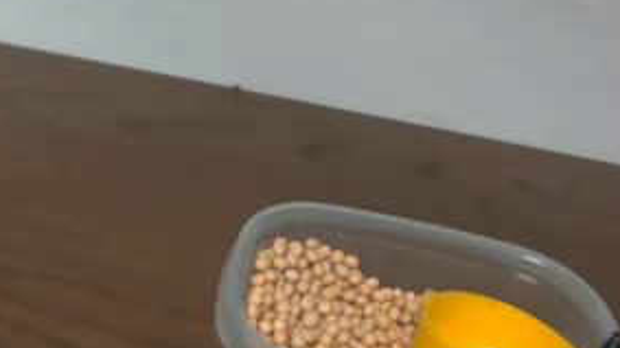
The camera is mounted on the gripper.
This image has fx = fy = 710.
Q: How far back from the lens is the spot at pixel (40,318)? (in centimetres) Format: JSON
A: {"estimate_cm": 33.2}
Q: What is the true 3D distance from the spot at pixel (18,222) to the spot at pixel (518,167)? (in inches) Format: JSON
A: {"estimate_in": 15.5}
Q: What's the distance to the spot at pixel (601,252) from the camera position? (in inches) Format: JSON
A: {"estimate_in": 20.1}
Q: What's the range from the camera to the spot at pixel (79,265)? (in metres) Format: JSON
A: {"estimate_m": 0.373}
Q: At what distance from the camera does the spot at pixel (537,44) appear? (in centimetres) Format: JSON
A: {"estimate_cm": 59.8}
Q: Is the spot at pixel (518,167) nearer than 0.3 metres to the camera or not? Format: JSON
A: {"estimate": false}
